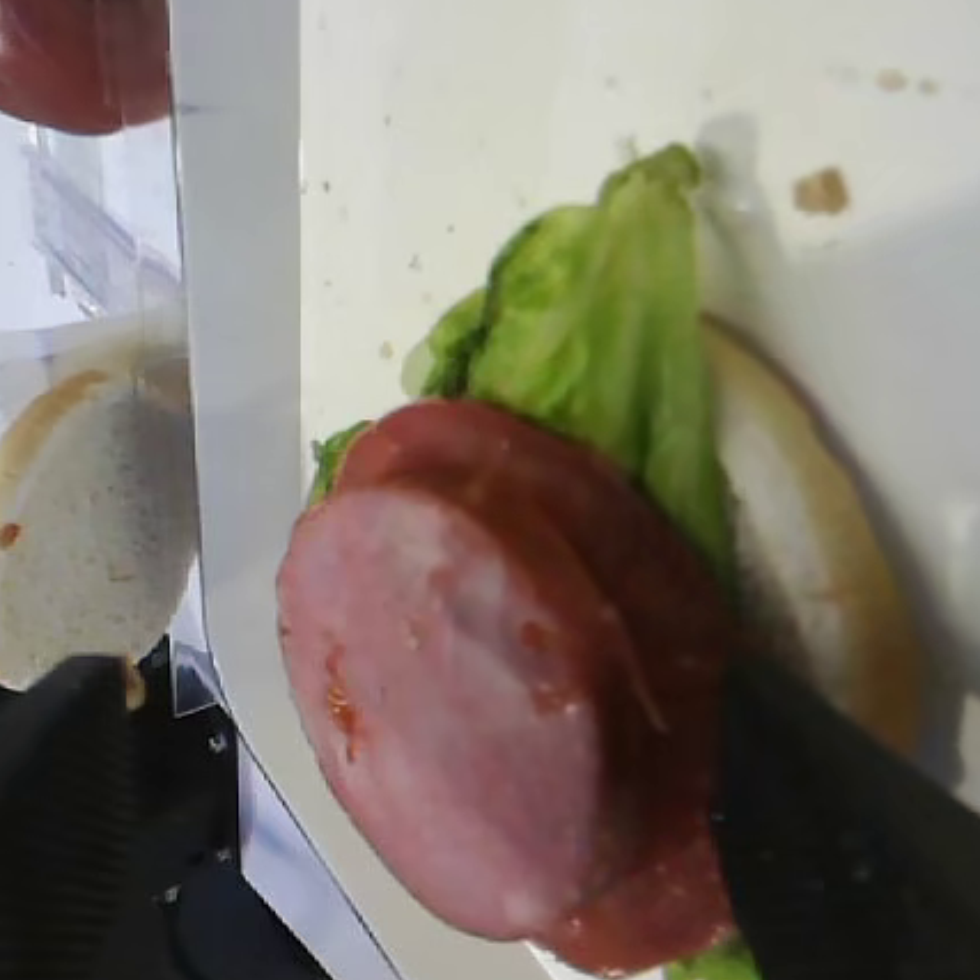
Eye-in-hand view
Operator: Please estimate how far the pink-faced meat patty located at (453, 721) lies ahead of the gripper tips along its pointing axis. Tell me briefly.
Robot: The pink-faced meat patty located at (453, 721): 0.7 inches.
